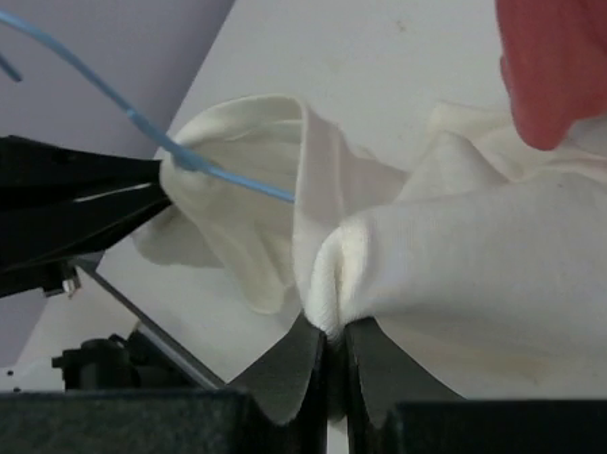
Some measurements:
Point x=127, y=92 and point x=546, y=103 differ in depth, and the closer of them is point x=546, y=103.
Of point x=35, y=237 and point x=176, y=292, the one in front from the camera's view is point x=35, y=237.
Along the camera's viewing axis, point x=227, y=119 is 25 cm out.
When point x=556, y=387 and point x=212, y=231 are compared by distance to the camera, the closer is point x=212, y=231.
The direct distance between point x=35, y=237 and point x=227, y=119 works out to 10 cm.
